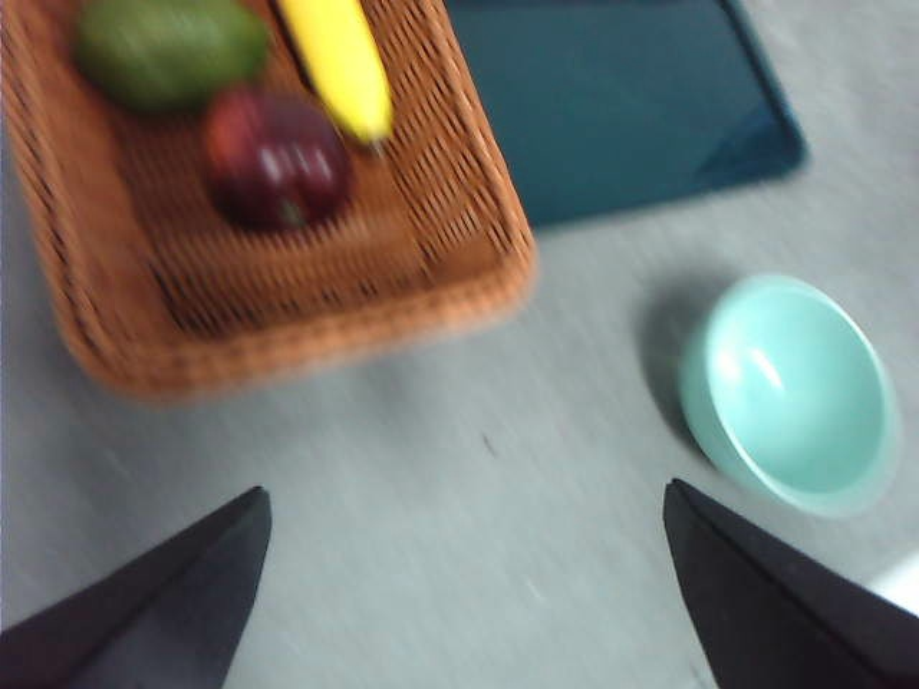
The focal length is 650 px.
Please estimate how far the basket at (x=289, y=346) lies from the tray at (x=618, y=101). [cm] 28.9 centimeters
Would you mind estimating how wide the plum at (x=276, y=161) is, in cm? 6.0 centimeters
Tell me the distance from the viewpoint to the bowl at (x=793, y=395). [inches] 16.1 inches
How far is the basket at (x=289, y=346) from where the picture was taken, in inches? 10.2 inches
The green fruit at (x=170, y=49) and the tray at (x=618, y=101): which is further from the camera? the tray
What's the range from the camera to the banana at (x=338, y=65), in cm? 31.3 centimeters
